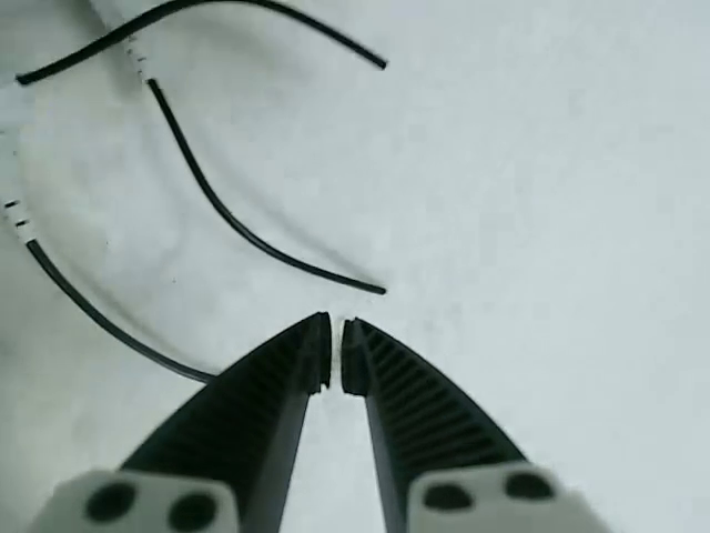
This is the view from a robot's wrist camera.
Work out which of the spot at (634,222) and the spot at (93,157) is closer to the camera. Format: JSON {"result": "spot at (93,157)"}
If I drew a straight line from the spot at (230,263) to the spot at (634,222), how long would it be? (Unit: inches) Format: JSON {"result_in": 7.0}
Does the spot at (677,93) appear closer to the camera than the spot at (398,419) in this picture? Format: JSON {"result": false}
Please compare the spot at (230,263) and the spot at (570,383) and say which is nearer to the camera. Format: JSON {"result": "spot at (230,263)"}
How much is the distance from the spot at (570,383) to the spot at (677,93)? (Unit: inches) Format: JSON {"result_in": 5.4}
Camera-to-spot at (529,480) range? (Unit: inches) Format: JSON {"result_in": 3.0}
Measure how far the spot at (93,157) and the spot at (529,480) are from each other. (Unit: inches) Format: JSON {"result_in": 7.4}
